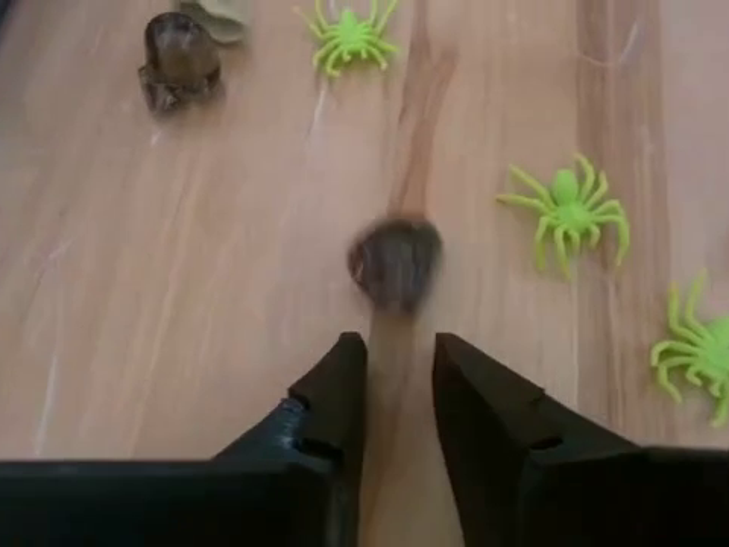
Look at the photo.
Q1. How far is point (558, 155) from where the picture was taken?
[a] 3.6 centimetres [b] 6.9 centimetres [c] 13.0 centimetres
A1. [c] 13.0 centimetres

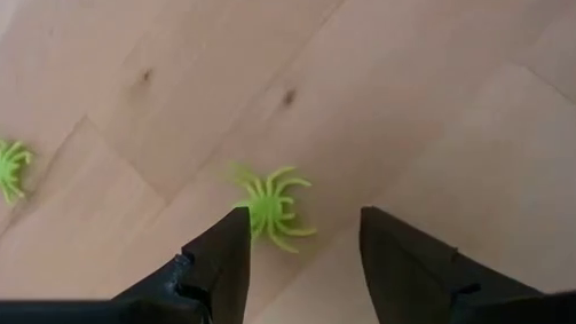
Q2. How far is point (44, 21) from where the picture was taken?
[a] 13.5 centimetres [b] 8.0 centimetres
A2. [a] 13.5 centimetres

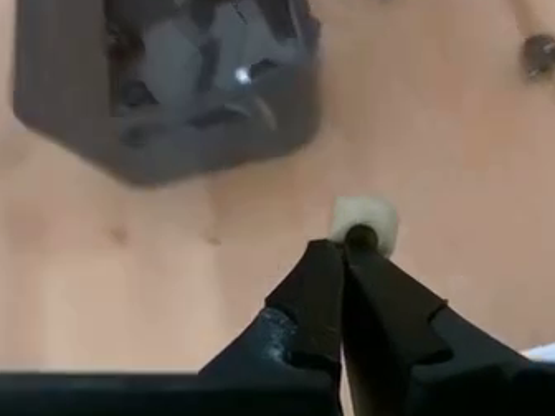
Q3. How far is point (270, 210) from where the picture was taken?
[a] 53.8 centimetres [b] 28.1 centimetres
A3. [b] 28.1 centimetres

